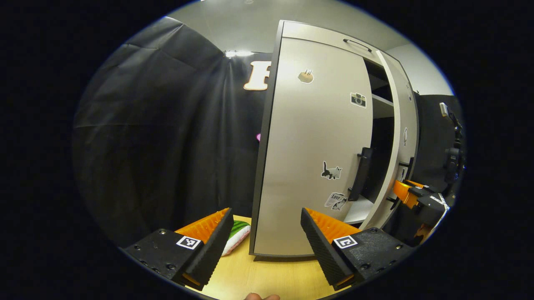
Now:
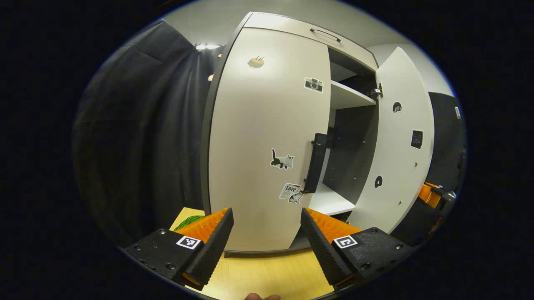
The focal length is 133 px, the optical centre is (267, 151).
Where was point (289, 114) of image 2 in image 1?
[338, 128]
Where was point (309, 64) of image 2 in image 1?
[351, 79]
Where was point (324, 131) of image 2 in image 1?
[368, 145]
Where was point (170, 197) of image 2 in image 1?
[203, 201]
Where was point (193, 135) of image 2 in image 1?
[231, 142]
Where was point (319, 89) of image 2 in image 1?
[363, 104]
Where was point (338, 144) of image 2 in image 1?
[374, 155]
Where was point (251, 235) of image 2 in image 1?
[290, 240]
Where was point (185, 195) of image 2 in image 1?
[219, 200]
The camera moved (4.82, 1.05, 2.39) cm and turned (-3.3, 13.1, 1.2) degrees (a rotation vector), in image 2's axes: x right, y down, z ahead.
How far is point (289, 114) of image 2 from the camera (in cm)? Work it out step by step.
In image 1: (338, 128)
Lens distortion: too large to triangulate
Depth by eye ≈ 26.1 cm
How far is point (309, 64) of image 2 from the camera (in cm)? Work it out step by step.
In image 1: (351, 79)
Lens distortion: too large to triangulate
Depth by eye ≈ 24.4 cm
